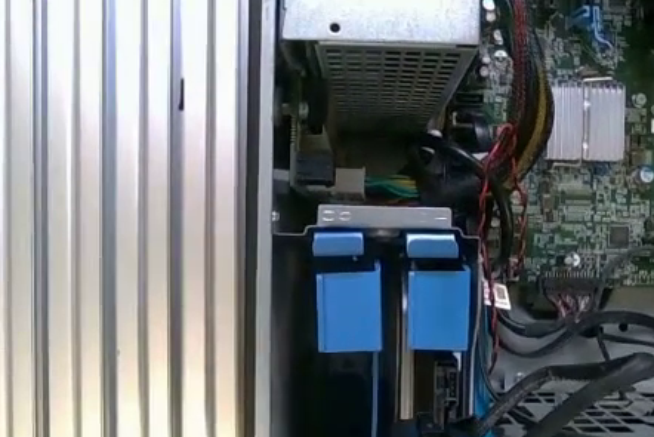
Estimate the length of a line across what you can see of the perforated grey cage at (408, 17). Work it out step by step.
Actual size ≈ 6.1 cm
Opposite edges: (281, 17), (478, 17)
Size in the image = 478 - 281 = 197 px
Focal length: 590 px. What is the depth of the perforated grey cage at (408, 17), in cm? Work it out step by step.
Depth = focal length · actual size / size in the image = 590 · 6.1 / 197 = 18.3 cm
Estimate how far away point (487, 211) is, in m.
0.277
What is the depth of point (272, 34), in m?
0.176
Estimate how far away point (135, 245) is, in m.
0.337
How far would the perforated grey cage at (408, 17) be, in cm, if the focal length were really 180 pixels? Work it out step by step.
Depth = focal length · actual size / size in the image = 180 · 6.1 / 197 = 5.6 cm
